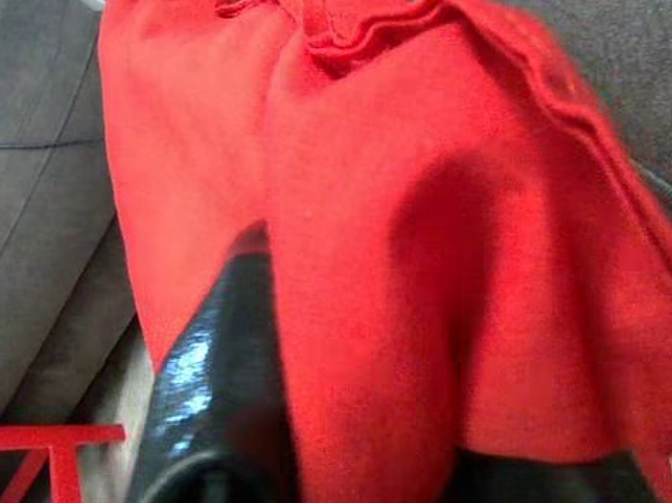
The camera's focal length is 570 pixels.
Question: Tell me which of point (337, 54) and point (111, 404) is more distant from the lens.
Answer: point (111, 404)

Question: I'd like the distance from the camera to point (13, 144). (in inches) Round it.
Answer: 30

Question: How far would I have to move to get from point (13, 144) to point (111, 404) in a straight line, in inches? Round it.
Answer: 19

